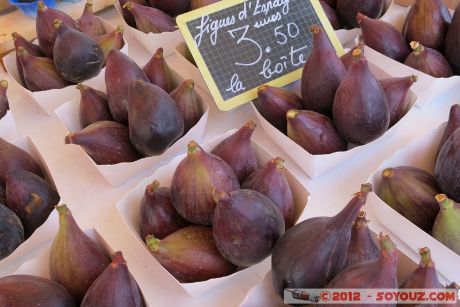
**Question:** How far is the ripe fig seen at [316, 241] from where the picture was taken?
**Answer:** 41.8 centimetres

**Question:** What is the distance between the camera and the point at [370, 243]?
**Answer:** 43.4 centimetres

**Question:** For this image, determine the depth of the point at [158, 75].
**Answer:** 59.3 centimetres

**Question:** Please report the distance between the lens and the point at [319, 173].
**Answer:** 56.1 centimetres

